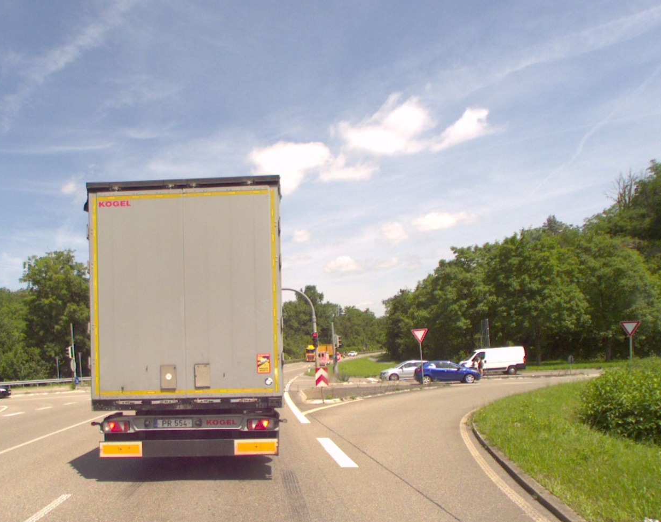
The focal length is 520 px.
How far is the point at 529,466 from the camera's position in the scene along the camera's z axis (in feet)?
22.4

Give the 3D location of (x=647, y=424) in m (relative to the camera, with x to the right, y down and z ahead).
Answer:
(5.35, 2.89, 9.90)

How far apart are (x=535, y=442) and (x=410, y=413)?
24.5 ft

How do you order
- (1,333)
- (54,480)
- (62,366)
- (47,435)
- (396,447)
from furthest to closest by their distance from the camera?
(1,333) > (62,366) > (47,435) > (396,447) > (54,480)

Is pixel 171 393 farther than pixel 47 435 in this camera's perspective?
No

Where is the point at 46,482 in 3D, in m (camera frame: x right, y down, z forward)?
(-3.82, 2.89, 6.00)

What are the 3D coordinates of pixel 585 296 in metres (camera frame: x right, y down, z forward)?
(21.35, 3.65, 50.76)

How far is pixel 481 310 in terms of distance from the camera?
173 ft

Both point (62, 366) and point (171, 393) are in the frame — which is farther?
point (62, 366)

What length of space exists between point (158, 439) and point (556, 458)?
5403 millimetres

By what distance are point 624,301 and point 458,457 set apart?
49831mm

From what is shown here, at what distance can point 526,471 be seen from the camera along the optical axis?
22.1 ft

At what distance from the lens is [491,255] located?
199 feet

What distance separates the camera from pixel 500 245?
5551cm

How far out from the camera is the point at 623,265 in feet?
170

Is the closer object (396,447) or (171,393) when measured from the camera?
(171,393)

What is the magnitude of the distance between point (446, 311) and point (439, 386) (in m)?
26.3

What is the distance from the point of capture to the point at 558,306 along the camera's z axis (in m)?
50.2

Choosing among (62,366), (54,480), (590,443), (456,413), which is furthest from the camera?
(62,366)

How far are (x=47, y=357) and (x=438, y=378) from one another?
41064 mm

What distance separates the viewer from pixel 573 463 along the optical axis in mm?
6690

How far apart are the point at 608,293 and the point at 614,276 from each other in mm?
5969

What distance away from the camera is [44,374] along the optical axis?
48752mm
